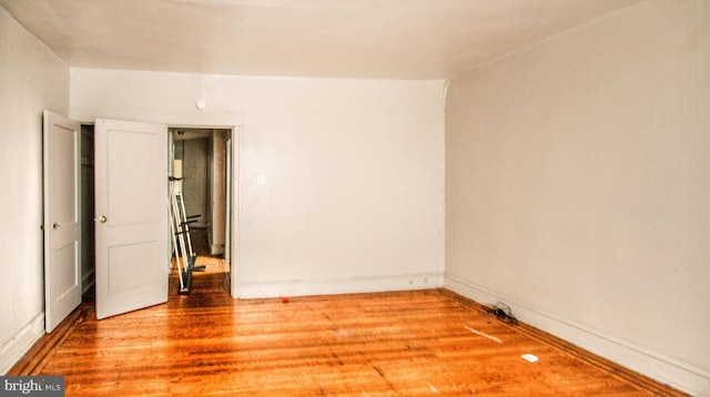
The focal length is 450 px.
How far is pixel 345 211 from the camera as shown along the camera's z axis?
542 centimetres

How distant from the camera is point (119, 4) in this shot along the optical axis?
307cm

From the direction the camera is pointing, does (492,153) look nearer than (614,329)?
No

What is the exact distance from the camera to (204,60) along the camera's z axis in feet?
14.8

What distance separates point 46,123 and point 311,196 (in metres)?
2.67

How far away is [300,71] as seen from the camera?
4.97 meters

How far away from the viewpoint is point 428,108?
5594 millimetres

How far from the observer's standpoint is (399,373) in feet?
10.1

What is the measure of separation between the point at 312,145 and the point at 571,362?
3451 millimetres

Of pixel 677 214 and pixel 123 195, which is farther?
pixel 123 195

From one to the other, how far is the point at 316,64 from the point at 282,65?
1.20 feet

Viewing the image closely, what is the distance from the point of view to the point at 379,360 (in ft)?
10.8

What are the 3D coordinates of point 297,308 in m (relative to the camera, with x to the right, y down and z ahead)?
(-0.61, 1.17, 4.75)

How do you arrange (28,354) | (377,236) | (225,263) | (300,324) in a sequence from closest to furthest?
(28,354) < (300,324) < (377,236) < (225,263)

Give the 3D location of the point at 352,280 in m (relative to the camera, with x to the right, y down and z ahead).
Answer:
(-0.03, 0.99, 5.43)

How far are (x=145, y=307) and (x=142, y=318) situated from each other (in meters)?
0.40

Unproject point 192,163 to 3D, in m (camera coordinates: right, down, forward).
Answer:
(-4.13, -0.89, 11.35)

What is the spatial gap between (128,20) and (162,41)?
0.51 metres

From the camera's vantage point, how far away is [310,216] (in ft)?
17.5

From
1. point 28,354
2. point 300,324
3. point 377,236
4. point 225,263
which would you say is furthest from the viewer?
point 225,263

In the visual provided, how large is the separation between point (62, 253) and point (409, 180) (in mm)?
3778

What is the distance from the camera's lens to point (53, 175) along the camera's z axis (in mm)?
3988
